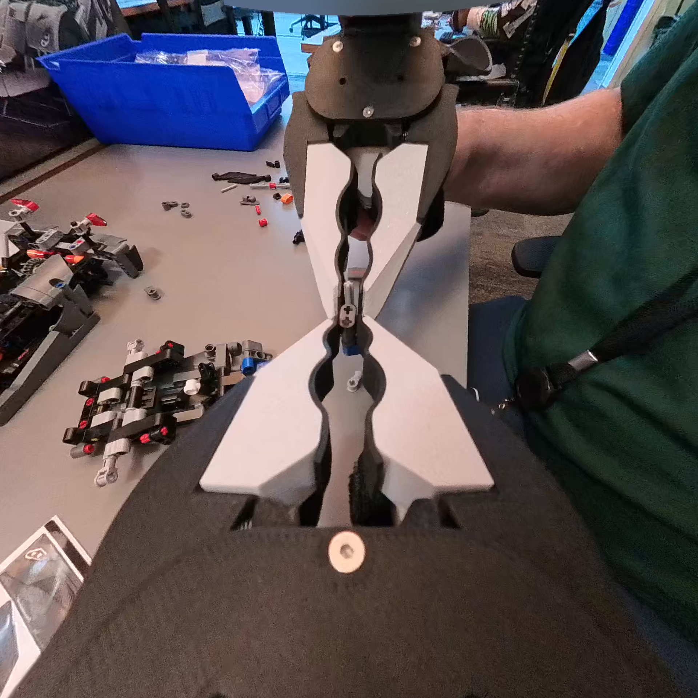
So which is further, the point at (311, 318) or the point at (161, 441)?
the point at (311, 318)
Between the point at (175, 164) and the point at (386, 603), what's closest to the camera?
the point at (386, 603)
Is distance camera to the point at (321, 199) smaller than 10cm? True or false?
false
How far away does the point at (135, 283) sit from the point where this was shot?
approx. 28.7cm
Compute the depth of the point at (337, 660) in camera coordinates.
approx. 3.9cm
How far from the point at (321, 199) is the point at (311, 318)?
approx. 12.0cm
